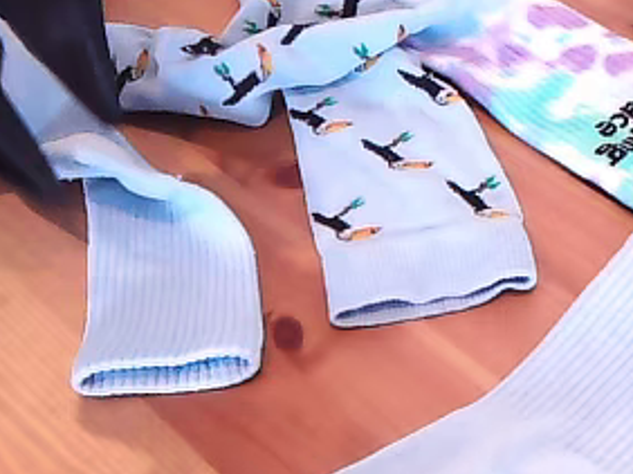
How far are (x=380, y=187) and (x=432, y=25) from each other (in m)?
0.086

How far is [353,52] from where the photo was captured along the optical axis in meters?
0.443

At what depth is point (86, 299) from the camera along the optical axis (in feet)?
1.353

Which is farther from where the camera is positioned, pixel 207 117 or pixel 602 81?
pixel 207 117

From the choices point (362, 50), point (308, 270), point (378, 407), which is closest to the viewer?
point (378, 407)

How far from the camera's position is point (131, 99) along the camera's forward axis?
1.551 ft

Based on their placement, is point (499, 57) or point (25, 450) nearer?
point (25, 450)

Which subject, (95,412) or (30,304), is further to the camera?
(30,304)

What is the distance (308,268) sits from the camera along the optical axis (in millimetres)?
402

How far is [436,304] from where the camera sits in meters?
0.375

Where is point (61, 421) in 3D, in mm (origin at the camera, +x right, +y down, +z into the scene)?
(-91, 67, 377)

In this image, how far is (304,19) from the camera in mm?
465

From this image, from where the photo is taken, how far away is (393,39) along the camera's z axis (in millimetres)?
443

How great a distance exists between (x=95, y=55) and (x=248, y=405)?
150mm

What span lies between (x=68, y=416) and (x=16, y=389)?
2.6 centimetres

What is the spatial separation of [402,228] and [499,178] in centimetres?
4.6

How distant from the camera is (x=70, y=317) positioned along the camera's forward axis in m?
0.409

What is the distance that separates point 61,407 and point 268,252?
9.7cm

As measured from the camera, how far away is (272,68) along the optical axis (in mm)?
435

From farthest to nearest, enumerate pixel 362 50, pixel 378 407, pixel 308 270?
pixel 362 50 > pixel 308 270 > pixel 378 407

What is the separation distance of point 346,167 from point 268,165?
3.8 centimetres

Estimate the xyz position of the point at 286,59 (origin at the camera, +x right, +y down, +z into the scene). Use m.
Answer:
(-0.012, -0.074, 0.437)

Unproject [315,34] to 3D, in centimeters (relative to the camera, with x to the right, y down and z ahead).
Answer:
(0.0, -8.5, 44.3)
